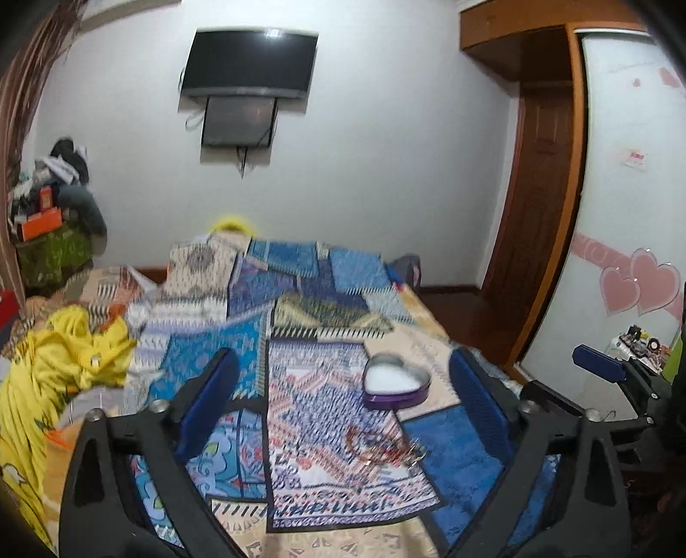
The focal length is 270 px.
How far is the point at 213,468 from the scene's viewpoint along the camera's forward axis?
0.651ft

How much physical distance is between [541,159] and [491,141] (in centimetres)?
46.0

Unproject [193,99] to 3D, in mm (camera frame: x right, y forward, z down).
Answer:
(-847, 1067, -1011)

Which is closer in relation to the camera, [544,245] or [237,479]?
[237,479]

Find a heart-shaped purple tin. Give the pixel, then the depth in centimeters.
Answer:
[396, 383], 35.9 centimeters

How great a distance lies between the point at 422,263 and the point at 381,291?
1.24m

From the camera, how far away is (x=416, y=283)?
5.492 ft

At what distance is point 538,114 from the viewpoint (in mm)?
1378

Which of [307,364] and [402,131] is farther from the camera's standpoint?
[402,131]

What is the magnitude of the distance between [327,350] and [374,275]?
0.51 meters

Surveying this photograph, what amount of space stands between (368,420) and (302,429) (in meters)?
0.09

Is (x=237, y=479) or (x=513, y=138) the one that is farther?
(x=513, y=138)

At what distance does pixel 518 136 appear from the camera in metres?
1.64

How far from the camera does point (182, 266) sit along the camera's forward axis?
0.66 m

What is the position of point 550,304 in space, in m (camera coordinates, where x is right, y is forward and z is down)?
(1.028, 1.023, 0.128)

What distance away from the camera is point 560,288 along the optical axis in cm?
96.3

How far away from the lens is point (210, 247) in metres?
0.70

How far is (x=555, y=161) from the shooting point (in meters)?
1.33
